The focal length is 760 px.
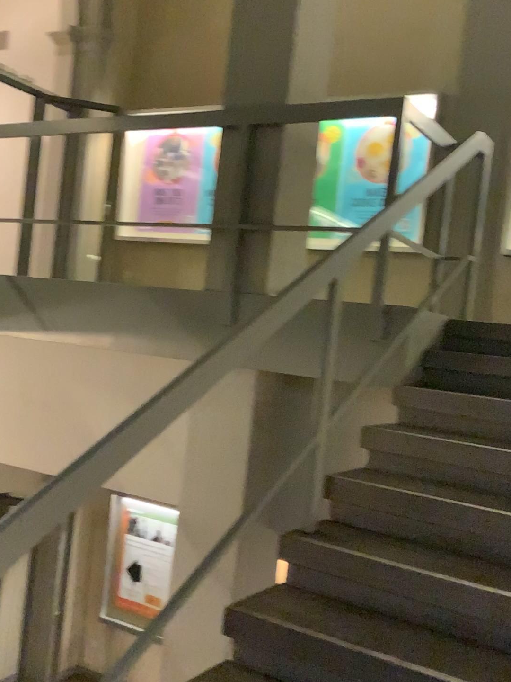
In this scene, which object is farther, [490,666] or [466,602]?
[466,602]

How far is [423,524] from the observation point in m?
2.48

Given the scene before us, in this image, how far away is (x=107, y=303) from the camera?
416 cm

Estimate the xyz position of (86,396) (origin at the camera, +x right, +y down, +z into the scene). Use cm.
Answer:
(-101, 33, 455)

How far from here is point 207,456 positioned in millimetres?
3771

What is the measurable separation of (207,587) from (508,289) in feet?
6.80

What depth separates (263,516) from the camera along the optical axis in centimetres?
372

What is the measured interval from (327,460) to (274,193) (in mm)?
1324

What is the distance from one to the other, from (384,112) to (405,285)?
800 mm

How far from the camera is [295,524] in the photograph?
375 centimetres

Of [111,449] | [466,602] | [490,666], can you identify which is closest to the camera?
[111,449]

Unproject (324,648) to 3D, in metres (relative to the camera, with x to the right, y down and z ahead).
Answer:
(0.18, 0.82, 2.01)

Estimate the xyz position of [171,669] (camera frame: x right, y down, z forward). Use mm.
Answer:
(-395, 1547, 3561)

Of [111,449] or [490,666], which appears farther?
[490,666]

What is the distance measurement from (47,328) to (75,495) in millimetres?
2893

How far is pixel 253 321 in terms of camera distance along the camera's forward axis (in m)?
2.12

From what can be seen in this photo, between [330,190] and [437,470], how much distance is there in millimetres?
1660

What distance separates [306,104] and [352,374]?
1314 millimetres

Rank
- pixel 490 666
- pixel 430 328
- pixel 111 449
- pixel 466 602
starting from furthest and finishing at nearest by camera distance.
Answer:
pixel 430 328 > pixel 466 602 > pixel 490 666 > pixel 111 449

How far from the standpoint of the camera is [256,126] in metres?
3.64

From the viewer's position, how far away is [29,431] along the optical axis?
4.82 meters

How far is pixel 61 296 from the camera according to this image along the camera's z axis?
172 inches

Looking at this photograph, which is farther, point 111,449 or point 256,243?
point 256,243
